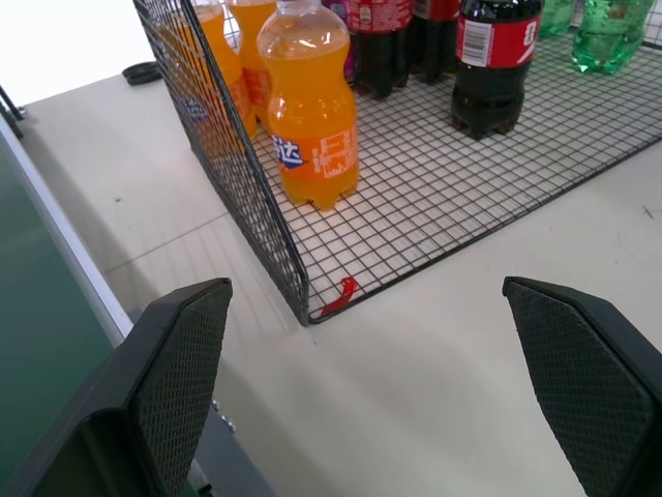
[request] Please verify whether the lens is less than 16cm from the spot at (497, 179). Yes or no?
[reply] no
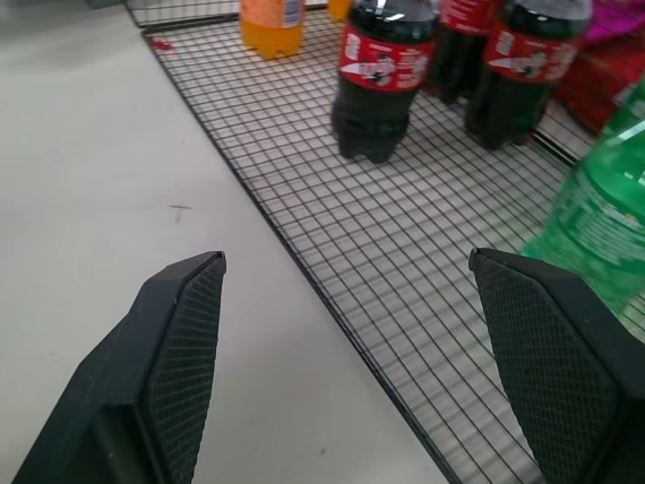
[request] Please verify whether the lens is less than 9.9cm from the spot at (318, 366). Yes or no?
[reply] no
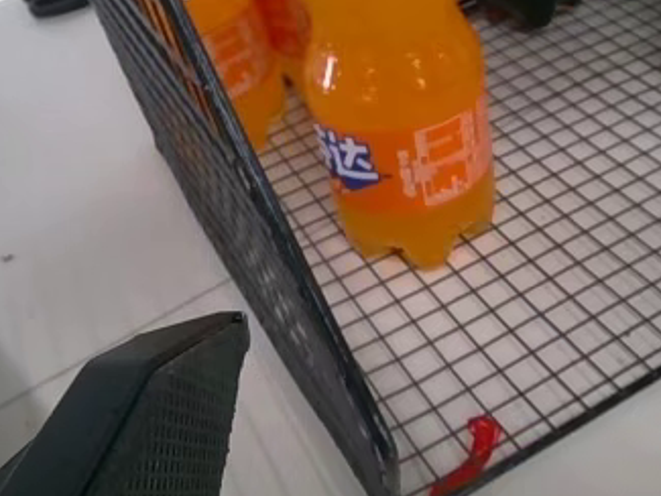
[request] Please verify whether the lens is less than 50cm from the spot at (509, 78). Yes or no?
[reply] yes
